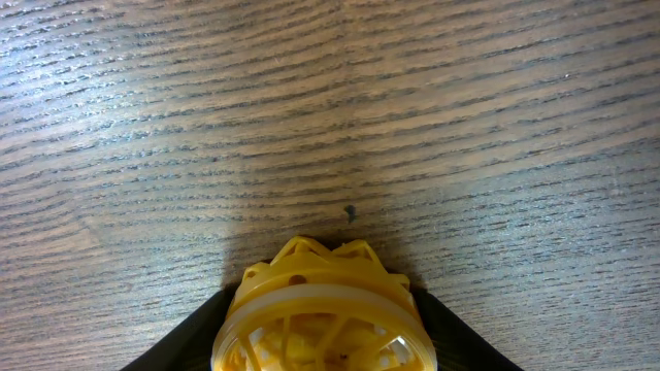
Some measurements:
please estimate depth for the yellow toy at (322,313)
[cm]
6.9 cm.
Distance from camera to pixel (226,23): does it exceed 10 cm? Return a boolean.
False
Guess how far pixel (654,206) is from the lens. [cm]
8.4 cm.
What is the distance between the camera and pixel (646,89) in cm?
7.4 cm.
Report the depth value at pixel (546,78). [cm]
7.3 cm.
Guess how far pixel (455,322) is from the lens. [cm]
7.3 cm.
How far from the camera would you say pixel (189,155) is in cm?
8.0 cm.
